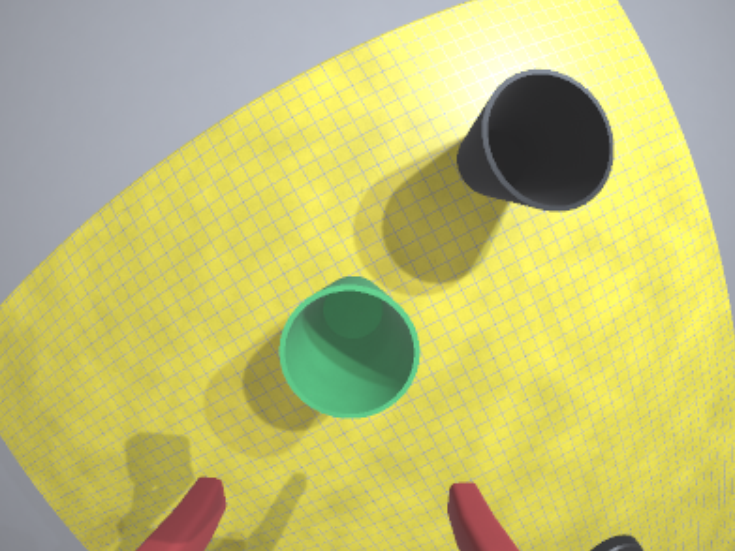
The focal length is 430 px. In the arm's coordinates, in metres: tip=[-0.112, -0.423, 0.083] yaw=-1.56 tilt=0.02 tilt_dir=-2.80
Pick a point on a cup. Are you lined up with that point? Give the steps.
Cup: at (350, 350)
Going straight down, the gripper lands at: (347, 357)
Error right in the image ≈ 0.002 m
Error up in the image ≈ 0.001 m
Image right, in the arm's axes = (cos(yaw), sin(yaw)) = (cos(-1.56), sin(-1.56)) = (0.011, -1.000)
Image up, in the arm's axes = (-sin(yaw), cos(yaw)) = (1.000, 0.011)
Move = error right × image right + error up × image up = 0.002 × (0.011, -1.000) + 0.001 × (1.000, 0.011) = (0.001, -0.002) m
Goal = tip + move = (-0.112, -0.423) + (0.001, -0.002) = (-0.111, -0.425) m
Length of the move = √(0.001² + (-0.002)²) = 0.002 m
Lined up (within 0.02 m)? 0.002 < 0.02, so yes
